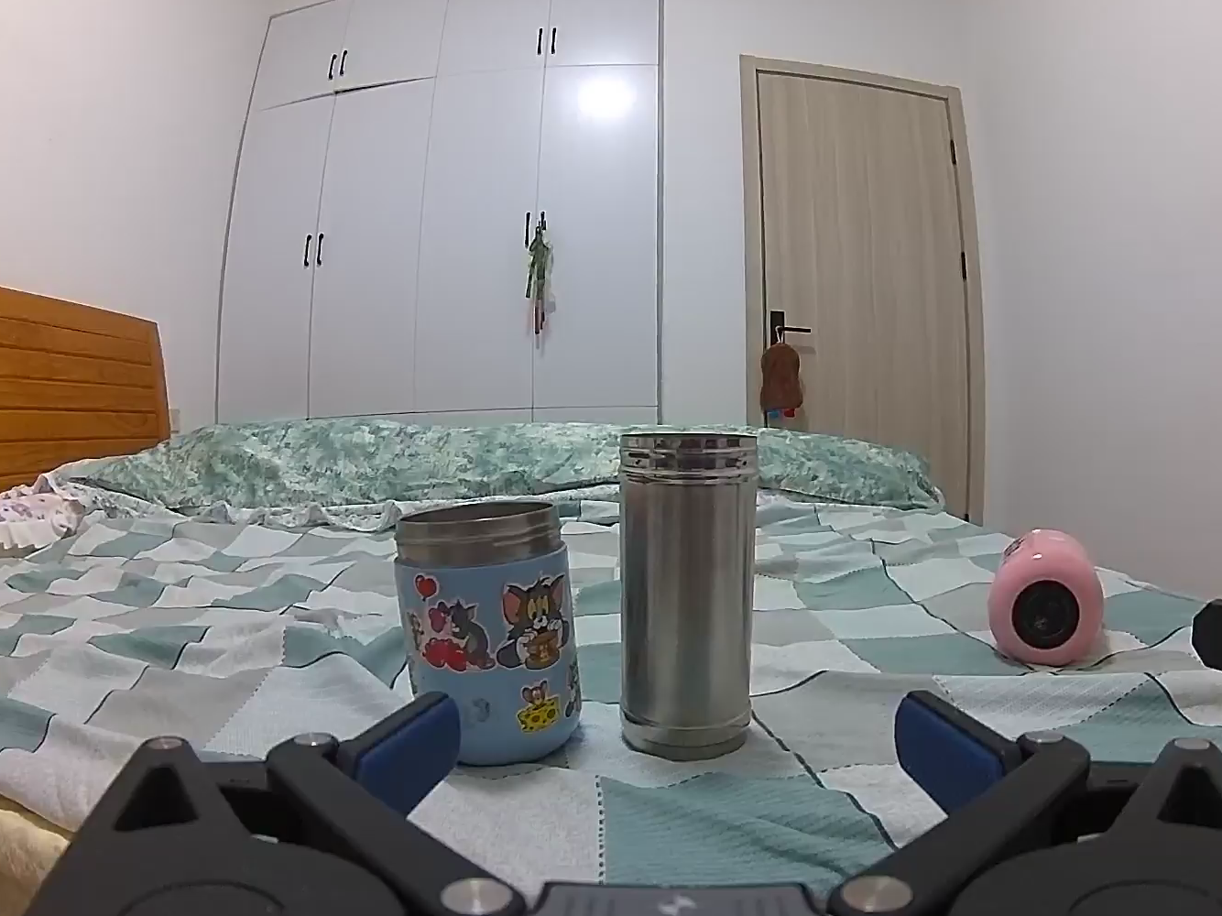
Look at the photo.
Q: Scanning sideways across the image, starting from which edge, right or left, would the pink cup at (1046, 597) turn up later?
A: left
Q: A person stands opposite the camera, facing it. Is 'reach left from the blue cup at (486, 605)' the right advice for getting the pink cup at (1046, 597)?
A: yes
